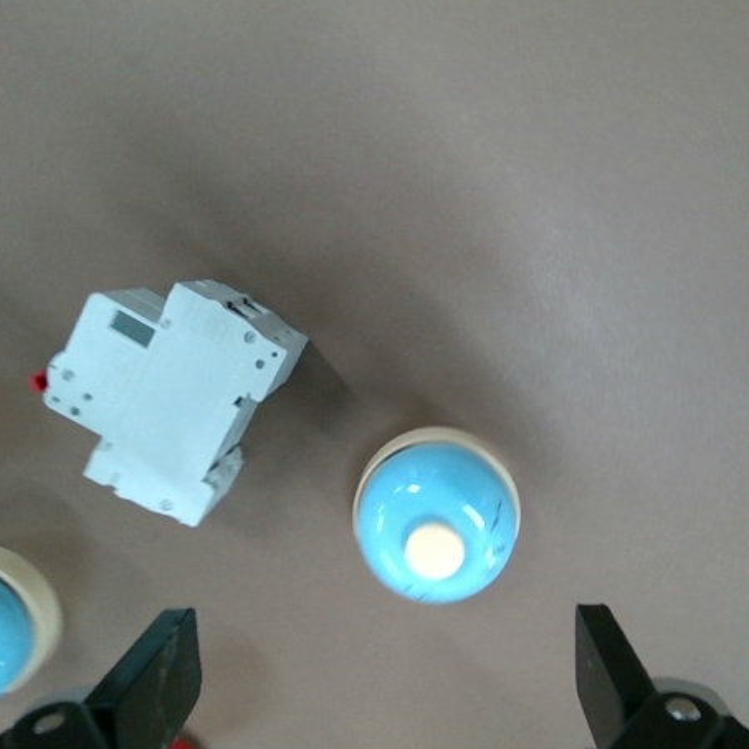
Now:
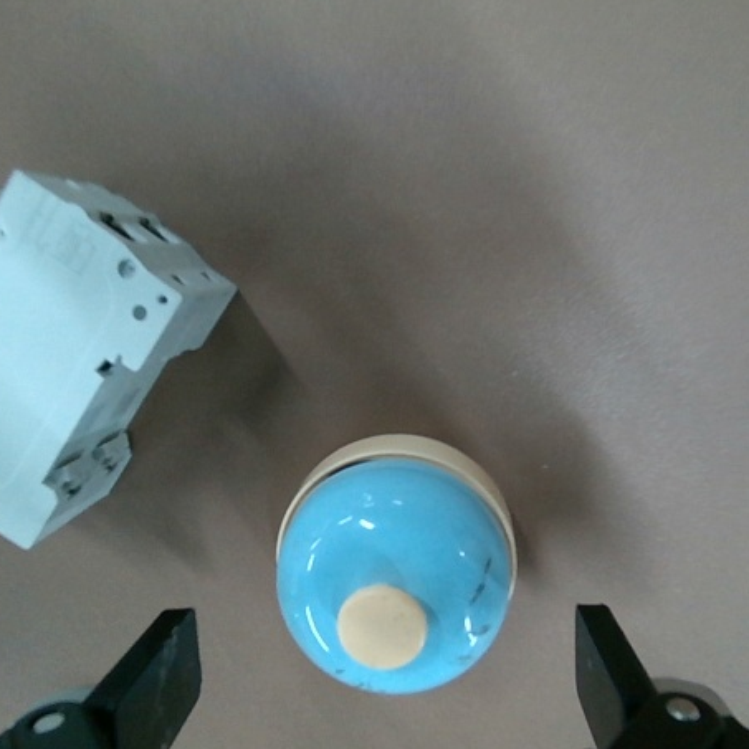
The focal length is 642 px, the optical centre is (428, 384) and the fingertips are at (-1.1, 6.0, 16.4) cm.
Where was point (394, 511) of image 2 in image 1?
[433, 478]
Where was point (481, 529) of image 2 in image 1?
[493, 484]
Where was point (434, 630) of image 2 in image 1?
[468, 552]
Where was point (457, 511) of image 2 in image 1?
[475, 473]
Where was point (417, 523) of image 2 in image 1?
[449, 484]
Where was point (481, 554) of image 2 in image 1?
[495, 500]
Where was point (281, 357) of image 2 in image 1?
[342, 382]
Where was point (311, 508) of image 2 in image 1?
[377, 482]
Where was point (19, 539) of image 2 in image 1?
[188, 521]
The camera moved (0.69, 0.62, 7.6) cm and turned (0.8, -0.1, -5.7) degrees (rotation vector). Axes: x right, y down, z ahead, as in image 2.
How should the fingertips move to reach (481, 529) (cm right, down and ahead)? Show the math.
Same point in image 1: (493, 484)
Lens distortion: small
With the camera's turn undone = (493, 484) rotated by (-0.8, 0.1, 5.7) degrees = (484, 499)
Disparity in y = 499 - 529 = -30 px
Pixels from centre = 499 - 384 = 115 px
Depth = (focal length * move down - pixels from centre * move ahead) / disparity = (642 * 0.62 - 115 * 7.6) / (-30) = (398.04 - 874) / (-30) = -475.96 / (-30) = 15.9 cm
Right of the camera = (x - centre x) * depth / focal length = (481 - 428) * 15.9 / 642 = 1.3 cm
Down from the camera = (y - centre y) * depth / focal length = (529 - 384) * 15.9 / 642 = 3.6 cm
From the fingertips = (right, down, depth) - fingertips = (1.3, 3.6, 15.9) - (-1.1, 6.0, 16.4) = (2.4, -2.4, -0.5) cm
Between the fingers? no
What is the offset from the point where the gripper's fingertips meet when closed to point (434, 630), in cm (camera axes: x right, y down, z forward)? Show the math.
Same point in image 1: (468, 552)
Lens distortion: small
With the camera's turn undone = (468, 552) rotated by (-0.8, 0.1, 5.7) degrees = (452, 565)
Disparity in y = 565 - 630 = -65 px
Pixels from centre = 565 - 384 = 181 px
Depth = (focal length * move down - pixels from centre * move ahead) / disparity = (642 * 0.62 - 181 * 7.6) / (-65) = (398.04 - 1375.6) / (-65) = -977.56 / (-65) = 15.0 cm
Right of the camera = (x - centre x) * depth / focal length = (434 - 428) * 15.0 / 642 = 0.1 cm
Down from the camera = (y - centre y) * depth / focal length = (630 - 384) * 15.0 / 642 = 5.7 cm
From the fingertips = (right, down, depth) - fingertips = (0.1, 5.7, 15.0) - (-1.1, 6.0, 16.4) = (1.2, -0.3, -1.4) cm
Between the fingers? yes
